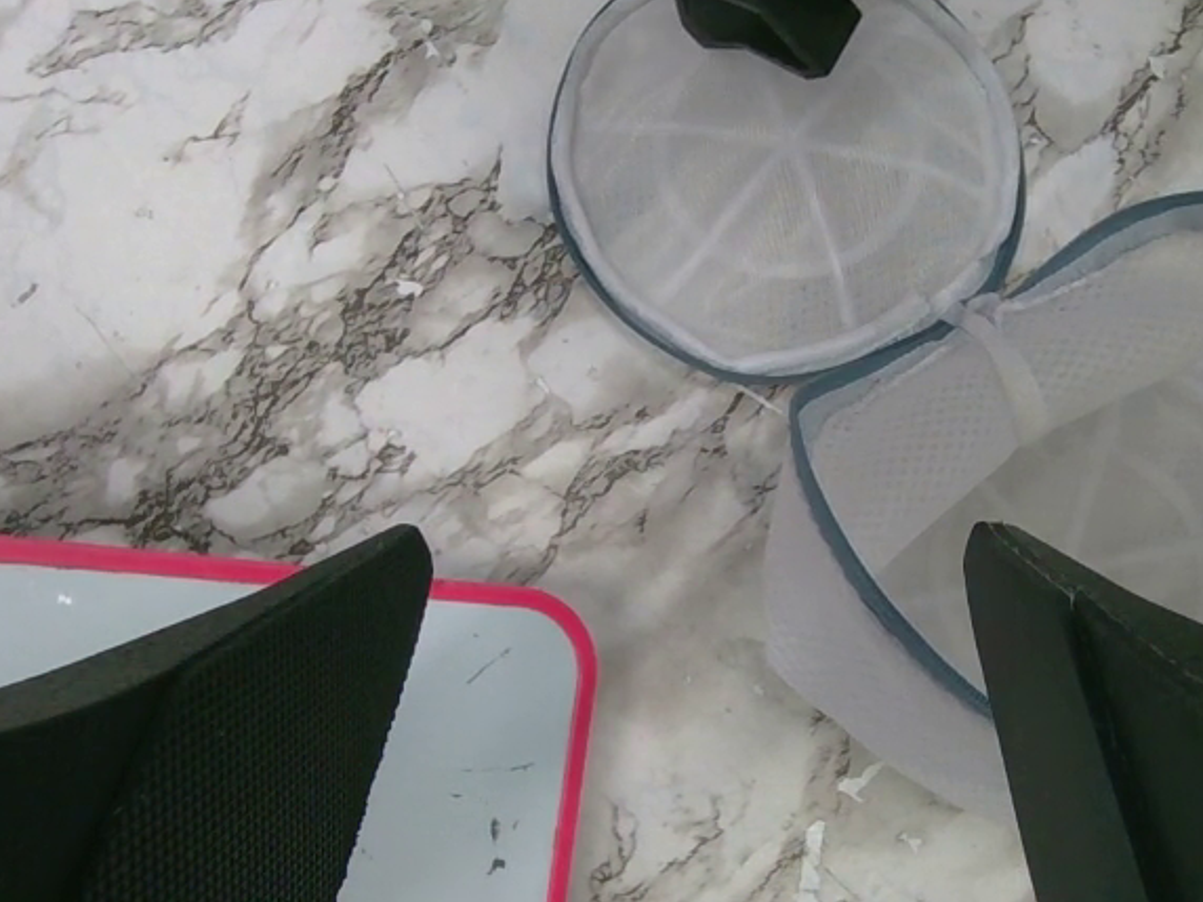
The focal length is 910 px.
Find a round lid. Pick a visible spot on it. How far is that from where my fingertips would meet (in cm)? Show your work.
Where the fingertips would meet: pixel (695, 543), depth ~ 14.9 cm
Round lid: pixel (787, 190), depth ~ 31.9 cm
Ahead = object depth - fingertip depth = 31.9 - 14.9 = 17.0 cm
Right of the fingertips ~ 2.4 cm
Down from the fingertips ~ -10.2 cm
Distance = sqrt(ahead**2 + right**2 + down**2) = sqrt(17.0**2 + 2.4**2 + (-10.2)**2) = 20.0 cm
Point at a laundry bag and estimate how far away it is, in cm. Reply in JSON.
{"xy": [1145, 484], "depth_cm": 27.8}
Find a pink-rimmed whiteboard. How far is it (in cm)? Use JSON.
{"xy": [474, 736], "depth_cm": 25.1}
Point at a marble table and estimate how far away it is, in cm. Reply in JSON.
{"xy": [158, 230], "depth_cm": 30.8}
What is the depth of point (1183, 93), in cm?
32.9
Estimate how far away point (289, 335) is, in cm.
30.5
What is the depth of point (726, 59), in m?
0.323
